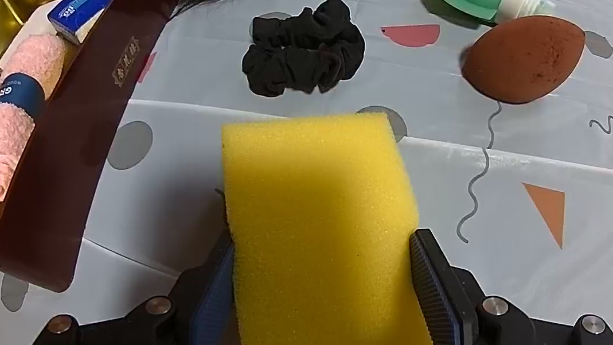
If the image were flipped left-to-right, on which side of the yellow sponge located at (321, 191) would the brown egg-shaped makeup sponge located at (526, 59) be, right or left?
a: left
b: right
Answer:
a: left
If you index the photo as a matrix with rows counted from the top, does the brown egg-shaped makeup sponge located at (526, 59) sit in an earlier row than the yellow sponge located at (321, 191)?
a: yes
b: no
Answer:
a: yes
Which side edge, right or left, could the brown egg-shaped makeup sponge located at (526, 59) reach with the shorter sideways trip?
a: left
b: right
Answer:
b: right
